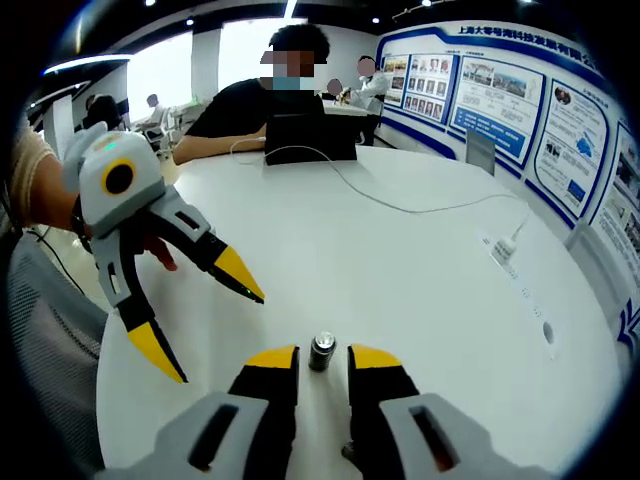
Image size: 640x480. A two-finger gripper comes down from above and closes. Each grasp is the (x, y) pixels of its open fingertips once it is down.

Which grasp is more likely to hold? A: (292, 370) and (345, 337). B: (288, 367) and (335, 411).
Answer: A

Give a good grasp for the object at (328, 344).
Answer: [[296, 349], [345, 361]]

